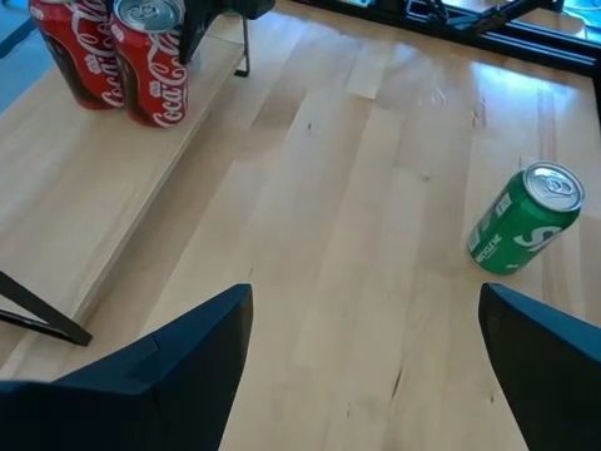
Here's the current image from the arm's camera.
how far away is the held can seen at [152, 64] from the camera in this shot
Answer in centimeters. Round it.
Around 37 cm.
how far away is the board seen at [83, 212] from the camera in this shot
Answer in centimeters. Round it.
Around 39 cm.
how far away is pixel [256, 65] from the camera in this shot
Answer in centimeters. Round it.
Around 59 cm.
